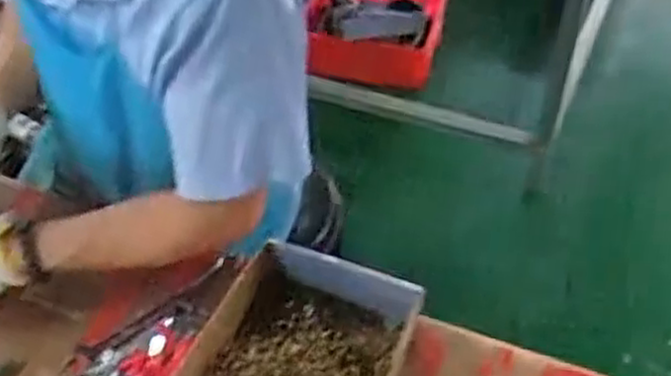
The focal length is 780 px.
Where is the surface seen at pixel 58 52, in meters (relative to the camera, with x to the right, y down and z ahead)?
(-0.291, -0.142, 0.826)

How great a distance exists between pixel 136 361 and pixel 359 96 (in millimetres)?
1285

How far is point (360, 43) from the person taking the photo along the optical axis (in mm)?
2259

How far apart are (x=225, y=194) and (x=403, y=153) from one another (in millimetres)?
1227

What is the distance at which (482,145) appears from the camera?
2016mm

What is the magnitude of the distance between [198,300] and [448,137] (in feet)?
4.15

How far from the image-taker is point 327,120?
1.99 metres

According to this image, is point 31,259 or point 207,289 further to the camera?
point 207,289

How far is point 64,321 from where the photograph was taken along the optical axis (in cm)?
87.3

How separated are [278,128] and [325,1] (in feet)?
5.38

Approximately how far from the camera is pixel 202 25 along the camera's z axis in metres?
0.70

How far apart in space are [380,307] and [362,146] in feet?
4.02

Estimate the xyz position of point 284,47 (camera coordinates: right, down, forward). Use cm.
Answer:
(-4.8, -13.2, 74.1)

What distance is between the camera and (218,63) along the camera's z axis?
2.404 ft

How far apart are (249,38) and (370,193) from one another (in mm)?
1413

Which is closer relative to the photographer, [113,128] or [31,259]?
[31,259]

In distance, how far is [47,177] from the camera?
43.04 inches

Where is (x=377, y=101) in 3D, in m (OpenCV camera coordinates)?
(0.109, -0.221, 2.004)

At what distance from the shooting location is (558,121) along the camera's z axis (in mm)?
2804

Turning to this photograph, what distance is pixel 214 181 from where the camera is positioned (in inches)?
32.54
